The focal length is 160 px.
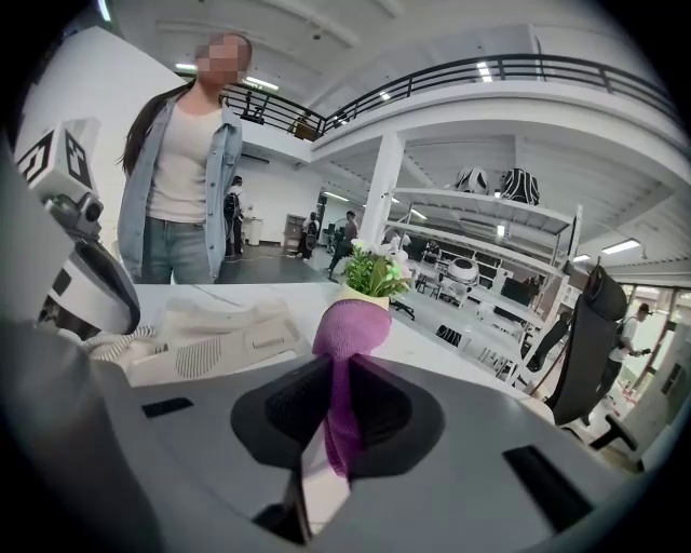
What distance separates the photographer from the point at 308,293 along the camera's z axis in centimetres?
46.4

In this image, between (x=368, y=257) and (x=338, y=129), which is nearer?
(x=368, y=257)

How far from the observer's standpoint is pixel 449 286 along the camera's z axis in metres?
1.345

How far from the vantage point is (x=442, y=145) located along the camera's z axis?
74.04 inches

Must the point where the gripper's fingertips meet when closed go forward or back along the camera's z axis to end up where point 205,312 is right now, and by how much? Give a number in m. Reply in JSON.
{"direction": "forward", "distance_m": 0.105}

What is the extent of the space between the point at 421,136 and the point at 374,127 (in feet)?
2.511

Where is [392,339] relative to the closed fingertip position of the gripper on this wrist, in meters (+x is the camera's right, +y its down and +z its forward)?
(0.110, 0.087, 0.219)

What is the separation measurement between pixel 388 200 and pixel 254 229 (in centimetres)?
385.1

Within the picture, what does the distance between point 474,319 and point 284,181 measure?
5.440m

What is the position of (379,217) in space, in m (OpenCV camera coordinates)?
(0.456, -0.725, 2.006)

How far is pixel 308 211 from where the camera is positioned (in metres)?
5.121

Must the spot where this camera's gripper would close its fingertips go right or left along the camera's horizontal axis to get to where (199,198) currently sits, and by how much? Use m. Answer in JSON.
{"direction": "left", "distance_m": 0.474}

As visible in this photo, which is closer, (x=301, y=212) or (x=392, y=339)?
(x=392, y=339)

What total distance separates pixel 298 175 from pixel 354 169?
70.14 inches

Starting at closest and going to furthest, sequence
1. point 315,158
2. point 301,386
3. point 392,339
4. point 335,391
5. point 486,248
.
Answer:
point 301,386, point 335,391, point 392,339, point 486,248, point 315,158

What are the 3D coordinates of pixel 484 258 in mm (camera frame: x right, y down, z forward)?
(4747, -519, 4510)

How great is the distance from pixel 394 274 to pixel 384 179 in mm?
2008

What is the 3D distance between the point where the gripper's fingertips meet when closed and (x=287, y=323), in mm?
105

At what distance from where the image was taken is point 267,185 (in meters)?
4.094

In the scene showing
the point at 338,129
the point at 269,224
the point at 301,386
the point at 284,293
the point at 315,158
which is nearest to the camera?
the point at 301,386

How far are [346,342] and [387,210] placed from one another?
2.180 m

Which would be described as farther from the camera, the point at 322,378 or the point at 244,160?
the point at 244,160

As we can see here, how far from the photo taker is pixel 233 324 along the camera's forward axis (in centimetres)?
22.5

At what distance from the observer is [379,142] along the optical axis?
2.017m

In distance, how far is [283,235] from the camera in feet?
16.386

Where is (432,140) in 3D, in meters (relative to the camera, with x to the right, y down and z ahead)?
(1.333, -2.009, 1.873)

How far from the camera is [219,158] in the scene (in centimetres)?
39.1
